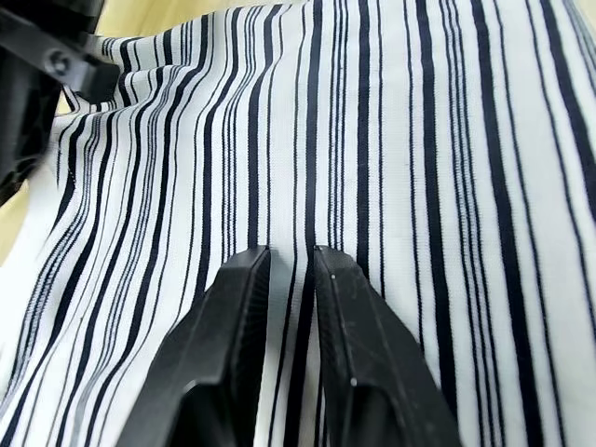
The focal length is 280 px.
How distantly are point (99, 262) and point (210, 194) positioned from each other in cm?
5.6

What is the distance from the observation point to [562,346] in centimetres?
7.0

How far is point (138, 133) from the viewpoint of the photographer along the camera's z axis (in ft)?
0.465

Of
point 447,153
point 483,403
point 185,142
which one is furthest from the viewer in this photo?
point 185,142

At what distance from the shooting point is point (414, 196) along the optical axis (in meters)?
0.090

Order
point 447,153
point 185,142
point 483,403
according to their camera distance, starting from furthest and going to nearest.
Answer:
point 185,142, point 447,153, point 483,403

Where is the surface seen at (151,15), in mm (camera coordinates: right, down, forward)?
(-93, -139, 174)

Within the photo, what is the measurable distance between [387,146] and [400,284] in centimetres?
5.1

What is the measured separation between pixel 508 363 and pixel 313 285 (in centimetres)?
5.7

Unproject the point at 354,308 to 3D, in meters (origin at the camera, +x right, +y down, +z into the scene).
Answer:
(0.012, 0.015, 0.062)

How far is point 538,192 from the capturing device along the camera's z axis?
8.2 cm

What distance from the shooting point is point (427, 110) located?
0.100 m

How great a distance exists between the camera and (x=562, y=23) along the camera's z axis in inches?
3.70

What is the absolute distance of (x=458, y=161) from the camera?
0.093m

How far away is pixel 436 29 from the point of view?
0.350 feet

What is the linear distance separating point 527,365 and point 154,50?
0.213 meters

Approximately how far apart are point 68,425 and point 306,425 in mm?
89

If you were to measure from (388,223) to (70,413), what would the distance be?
134mm

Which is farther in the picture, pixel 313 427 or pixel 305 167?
pixel 305 167

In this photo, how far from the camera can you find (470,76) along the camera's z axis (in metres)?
0.098

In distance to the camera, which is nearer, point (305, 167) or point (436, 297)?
point (436, 297)

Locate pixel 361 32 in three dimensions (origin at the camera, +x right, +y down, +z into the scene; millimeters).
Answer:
(26, -88, 119)
